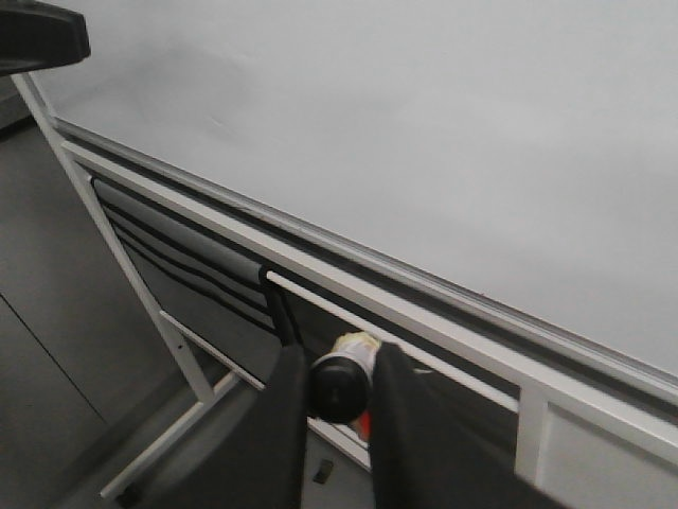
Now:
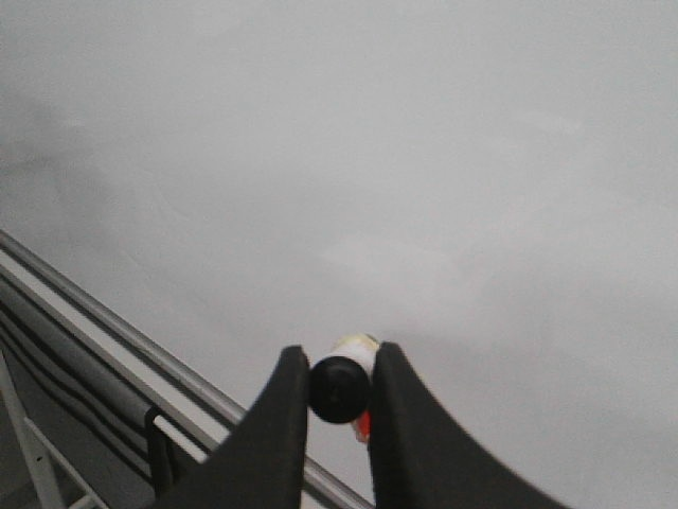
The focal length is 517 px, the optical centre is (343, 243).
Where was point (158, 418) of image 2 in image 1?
[269, 273]
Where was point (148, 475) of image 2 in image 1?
[272, 327]
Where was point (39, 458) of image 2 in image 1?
[180, 346]
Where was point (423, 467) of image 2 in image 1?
on the gripper
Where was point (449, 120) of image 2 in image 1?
out of view
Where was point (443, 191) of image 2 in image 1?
out of view
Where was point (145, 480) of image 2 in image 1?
[270, 333]
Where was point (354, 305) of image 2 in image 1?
[426, 91]
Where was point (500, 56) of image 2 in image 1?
out of view
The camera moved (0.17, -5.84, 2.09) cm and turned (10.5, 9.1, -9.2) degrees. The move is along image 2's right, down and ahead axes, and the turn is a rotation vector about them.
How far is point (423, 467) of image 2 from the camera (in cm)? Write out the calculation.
Match in image 1: it moves with the camera, so can't triangulate
Depth by eye ≈ 6.9 cm
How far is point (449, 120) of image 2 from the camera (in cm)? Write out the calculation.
Match in image 1: out of view, so can't triangulate
Depth by eye ≈ 20.9 cm
